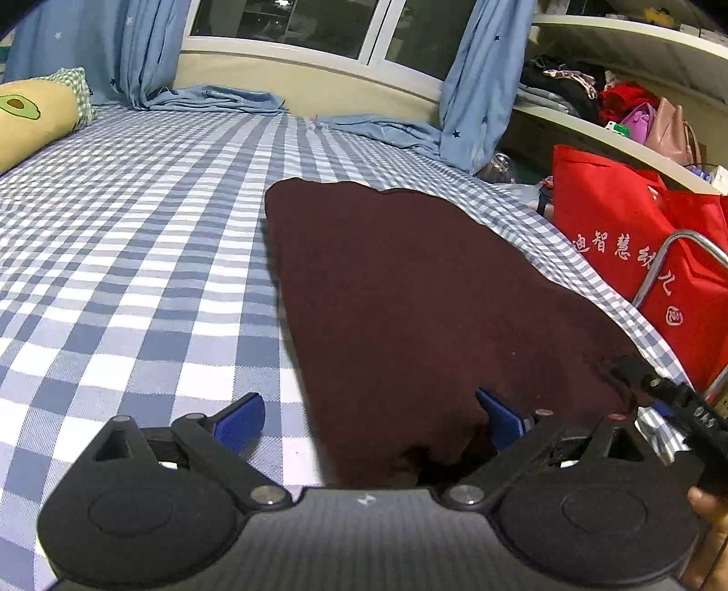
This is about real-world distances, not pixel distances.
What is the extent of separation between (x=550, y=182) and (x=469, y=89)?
1.673 ft

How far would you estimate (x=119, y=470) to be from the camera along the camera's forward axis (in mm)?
54

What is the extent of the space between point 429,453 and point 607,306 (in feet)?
1.87

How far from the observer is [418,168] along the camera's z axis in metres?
0.90

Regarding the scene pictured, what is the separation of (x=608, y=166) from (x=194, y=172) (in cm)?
83.9

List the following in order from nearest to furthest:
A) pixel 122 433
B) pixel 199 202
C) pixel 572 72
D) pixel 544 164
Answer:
pixel 122 433
pixel 199 202
pixel 572 72
pixel 544 164

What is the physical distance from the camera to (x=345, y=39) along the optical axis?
112.9cm

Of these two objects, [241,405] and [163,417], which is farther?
[163,417]

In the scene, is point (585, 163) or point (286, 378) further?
point (585, 163)

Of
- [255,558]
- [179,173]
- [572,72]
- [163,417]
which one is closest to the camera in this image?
[255,558]

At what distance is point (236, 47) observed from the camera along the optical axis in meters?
0.96

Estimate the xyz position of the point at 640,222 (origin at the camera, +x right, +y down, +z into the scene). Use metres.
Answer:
(0.543, -0.185, 0.491)

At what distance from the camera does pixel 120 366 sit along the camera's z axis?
164mm

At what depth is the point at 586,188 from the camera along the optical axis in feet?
2.01

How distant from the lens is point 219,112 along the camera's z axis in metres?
0.95

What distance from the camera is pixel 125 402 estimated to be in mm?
148

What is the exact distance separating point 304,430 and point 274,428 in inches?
0.65

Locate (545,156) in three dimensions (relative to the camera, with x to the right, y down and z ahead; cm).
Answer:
(83.0, -74.5, 129.7)

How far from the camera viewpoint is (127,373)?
0.16 metres

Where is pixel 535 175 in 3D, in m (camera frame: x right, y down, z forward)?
(0.699, -0.584, 1.204)

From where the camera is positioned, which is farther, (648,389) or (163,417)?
(648,389)

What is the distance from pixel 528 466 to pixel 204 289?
0.25 meters

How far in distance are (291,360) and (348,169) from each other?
556 mm
